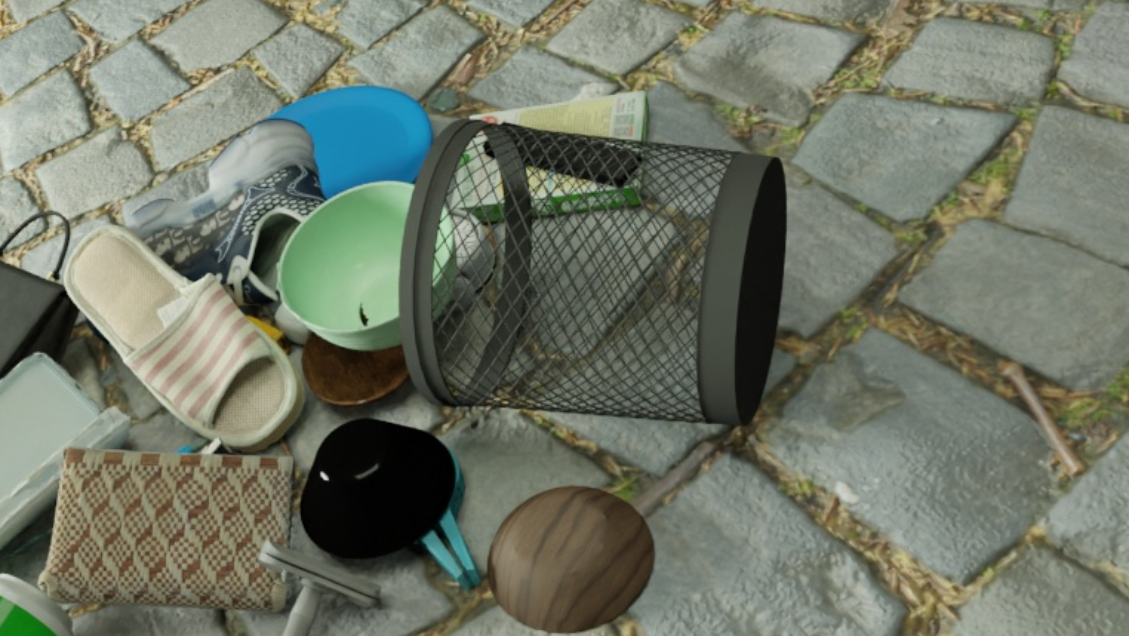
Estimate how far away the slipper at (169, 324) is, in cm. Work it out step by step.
Edges: (89, 234), (280, 439)
Real span across the view ≈ 23.7 cm
Span in pixels = √((280 - 89)² + (439 - 234)²) = 280 px
Focal length ≈ 1360 px
Depth = focal length × real span / span in pixels = 1360 × 23.7 / 280 = 115.1 cm
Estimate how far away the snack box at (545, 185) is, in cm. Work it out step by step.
Edges: (463, 160), (646, 137)
Real span across the view ≈ 16.6 cm
Span in pixels = √((646 - 463)² + (160 - 137)²) = 184 px
Depth = focal length × real span / span in pixels = 1360 × 16.6 / 184 = 122.7 cm
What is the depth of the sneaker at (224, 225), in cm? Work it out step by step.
Edges: (273, 119), (190, 280)
Real span across the view ≈ 16.3 cm
Span in pixels = √((273 - 190)² + (280 - 119)²) = 181 px
Depth = focal length × real span / span in pixels = 1360 × 16.3 / 181 = 122.5 cm
